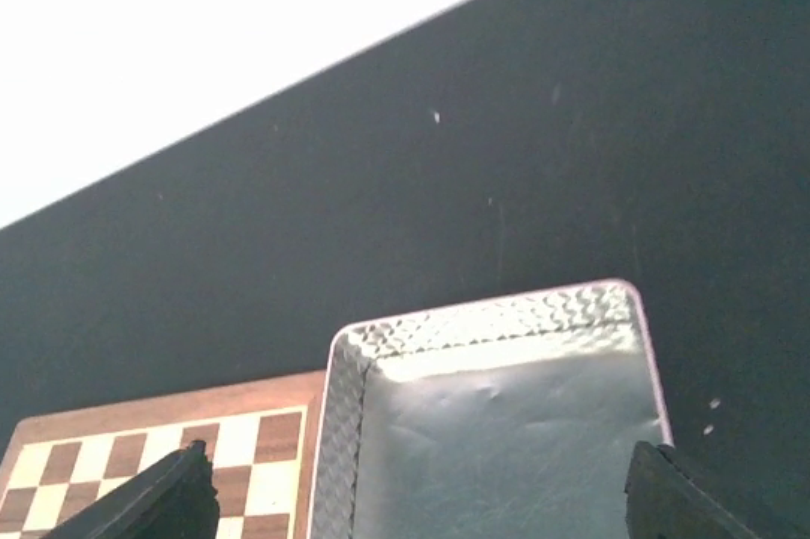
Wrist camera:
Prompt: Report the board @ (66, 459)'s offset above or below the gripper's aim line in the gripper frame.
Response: 0.226 meters down.

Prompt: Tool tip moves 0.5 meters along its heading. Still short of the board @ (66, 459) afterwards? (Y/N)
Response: N.

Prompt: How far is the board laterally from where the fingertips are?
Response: 0.246 meters left.

